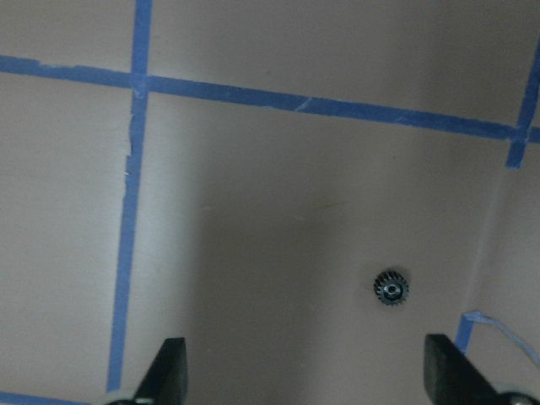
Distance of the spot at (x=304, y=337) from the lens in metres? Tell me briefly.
Close to 0.277 m.
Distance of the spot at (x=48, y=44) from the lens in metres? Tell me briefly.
Close to 0.239 m.
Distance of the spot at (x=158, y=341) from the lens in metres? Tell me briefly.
Close to 0.279 m.
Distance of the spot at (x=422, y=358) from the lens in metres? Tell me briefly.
Close to 0.279 m.
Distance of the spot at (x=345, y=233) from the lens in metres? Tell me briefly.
Close to 0.262 m.
